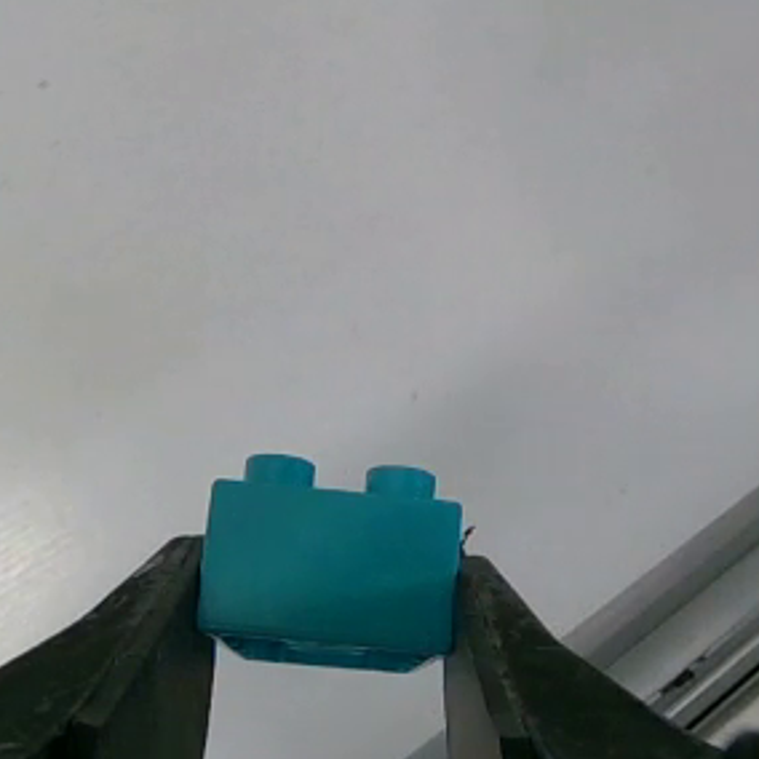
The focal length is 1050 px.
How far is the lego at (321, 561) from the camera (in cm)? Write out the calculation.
Actual size ≈ 3.2 cm
Edge pixels: (203, 551), (456, 574)
Size in pixels = √((456 - 203)² + (574 - 551)²) = 254 px
Distance = focal length · actual size / size in pixels = 1050 · 3.2 / 254 = 13.2 cm
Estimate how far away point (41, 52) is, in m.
0.381
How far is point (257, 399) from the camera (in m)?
0.387
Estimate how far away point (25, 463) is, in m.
0.363
